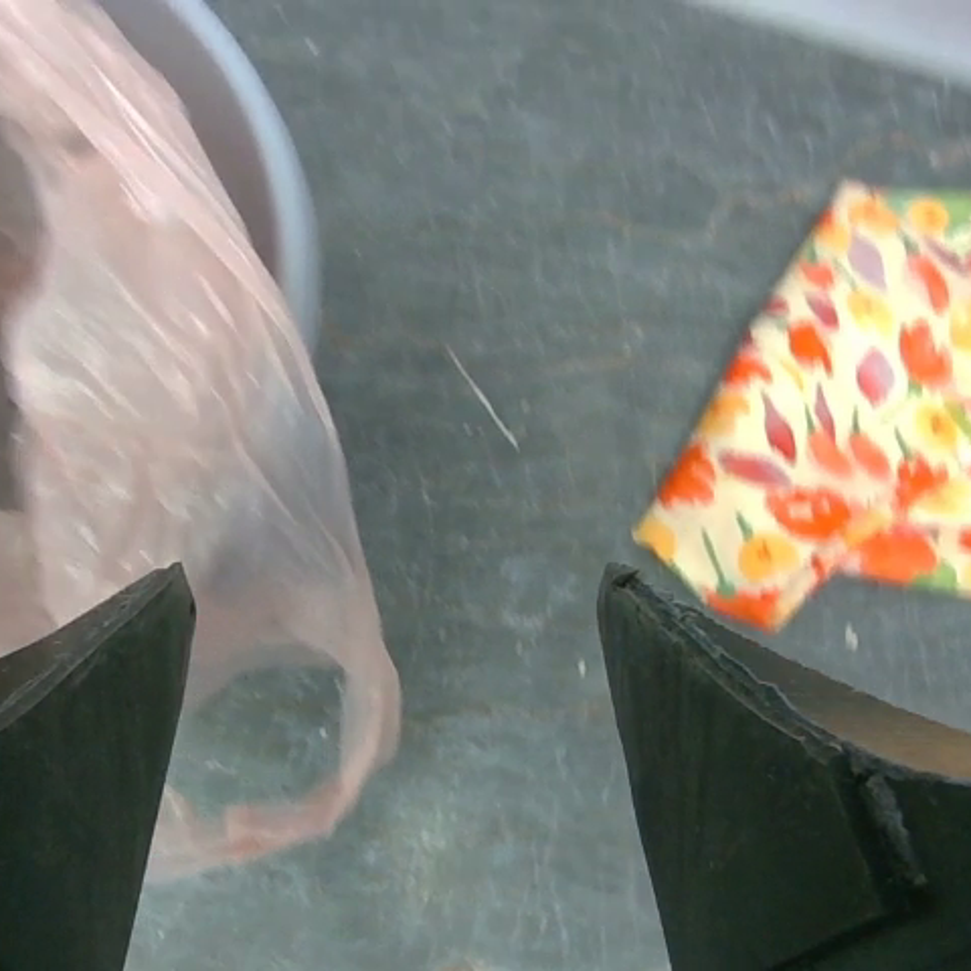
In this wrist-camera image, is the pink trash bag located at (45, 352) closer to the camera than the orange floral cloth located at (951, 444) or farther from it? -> closer
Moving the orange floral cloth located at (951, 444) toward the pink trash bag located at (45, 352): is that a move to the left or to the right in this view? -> left
